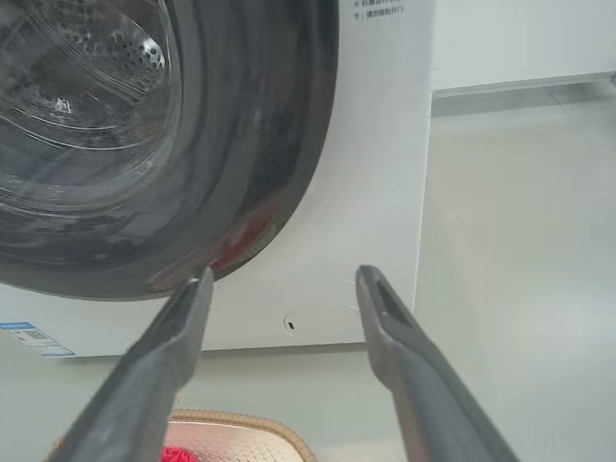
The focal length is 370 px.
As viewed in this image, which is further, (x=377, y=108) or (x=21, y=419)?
(x=21, y=419)

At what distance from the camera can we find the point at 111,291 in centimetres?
38.9

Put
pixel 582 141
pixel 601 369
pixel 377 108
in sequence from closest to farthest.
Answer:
pixel 377 108, pixel 601 369, pixel 582 141

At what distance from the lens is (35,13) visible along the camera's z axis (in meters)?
0.30

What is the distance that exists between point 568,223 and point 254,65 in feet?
2.21

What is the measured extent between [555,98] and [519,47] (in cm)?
25.3

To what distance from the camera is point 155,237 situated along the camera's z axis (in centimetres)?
34.4

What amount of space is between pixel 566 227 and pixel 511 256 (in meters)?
0.12

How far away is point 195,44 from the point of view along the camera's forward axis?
254mm

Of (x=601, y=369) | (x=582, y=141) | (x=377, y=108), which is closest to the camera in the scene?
(x=377, y=108)

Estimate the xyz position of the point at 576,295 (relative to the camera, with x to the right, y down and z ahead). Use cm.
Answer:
(41.8, 10.0, 56.4)

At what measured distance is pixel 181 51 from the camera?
26.3 cm

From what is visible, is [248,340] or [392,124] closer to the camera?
[392,124]

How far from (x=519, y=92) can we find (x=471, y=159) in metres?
0.36

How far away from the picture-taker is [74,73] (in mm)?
325

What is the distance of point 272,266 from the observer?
16.20 inches

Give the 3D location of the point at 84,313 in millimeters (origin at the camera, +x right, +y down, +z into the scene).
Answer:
(-308, 113, 479)

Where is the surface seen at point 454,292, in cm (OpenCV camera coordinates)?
(24.4, 10.3, 60.8)

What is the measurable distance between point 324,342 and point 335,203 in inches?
10.35

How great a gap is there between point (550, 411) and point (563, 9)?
0.80 meters

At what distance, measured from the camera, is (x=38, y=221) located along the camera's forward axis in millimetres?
352

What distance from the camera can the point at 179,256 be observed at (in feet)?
1.16
